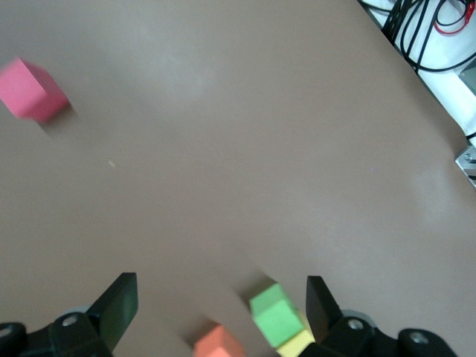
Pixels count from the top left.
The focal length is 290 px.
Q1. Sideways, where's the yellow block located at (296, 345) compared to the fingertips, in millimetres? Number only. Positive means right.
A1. +100

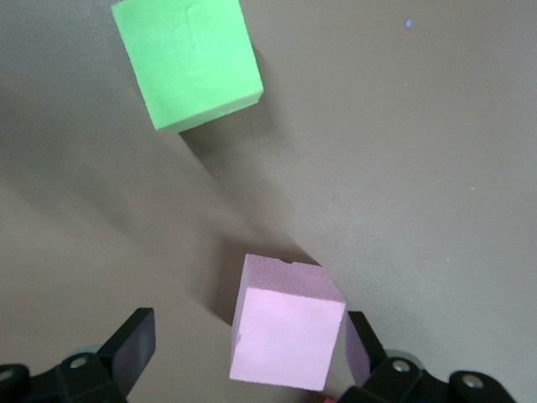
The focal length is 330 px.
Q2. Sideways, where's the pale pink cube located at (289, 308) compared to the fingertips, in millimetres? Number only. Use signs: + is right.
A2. +21

